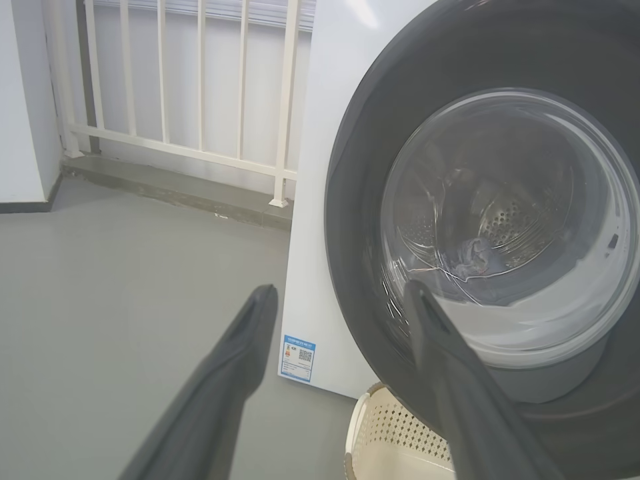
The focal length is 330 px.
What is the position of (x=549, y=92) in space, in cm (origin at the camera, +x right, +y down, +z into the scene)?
(27.6, -17.9, 35.7)

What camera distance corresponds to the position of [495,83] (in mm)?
370

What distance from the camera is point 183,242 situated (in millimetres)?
1182

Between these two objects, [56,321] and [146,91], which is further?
[146,91]

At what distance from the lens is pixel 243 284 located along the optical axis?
38.76 inches

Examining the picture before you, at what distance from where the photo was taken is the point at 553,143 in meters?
0.389

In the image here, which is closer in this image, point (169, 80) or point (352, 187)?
point (352, 187)

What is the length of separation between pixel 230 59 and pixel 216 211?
23.02 inches

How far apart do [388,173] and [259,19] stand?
3.043 feet

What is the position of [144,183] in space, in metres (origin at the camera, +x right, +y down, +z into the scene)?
(-0.734, -0.236, 1.416)

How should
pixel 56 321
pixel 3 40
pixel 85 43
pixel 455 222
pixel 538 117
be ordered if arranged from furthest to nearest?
pixel 85 43
pixel 3 40
pixel 56 321
pixel 455 222
pixel 538 117

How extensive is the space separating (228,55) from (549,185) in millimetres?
1126

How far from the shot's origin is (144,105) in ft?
4.408

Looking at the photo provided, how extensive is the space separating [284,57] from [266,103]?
18.0cm

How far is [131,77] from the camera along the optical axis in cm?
130.3

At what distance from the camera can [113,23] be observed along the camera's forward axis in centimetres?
126.5

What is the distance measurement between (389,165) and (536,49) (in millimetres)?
216

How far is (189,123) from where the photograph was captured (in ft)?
4.266

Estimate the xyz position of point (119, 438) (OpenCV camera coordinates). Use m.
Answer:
(-0.323, 0.321, 0.544)

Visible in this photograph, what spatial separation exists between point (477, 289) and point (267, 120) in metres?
0.975

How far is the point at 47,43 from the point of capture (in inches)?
51.35

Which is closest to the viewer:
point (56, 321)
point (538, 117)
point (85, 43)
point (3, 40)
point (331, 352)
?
point (538, 117)

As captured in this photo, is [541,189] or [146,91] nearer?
[541,189]
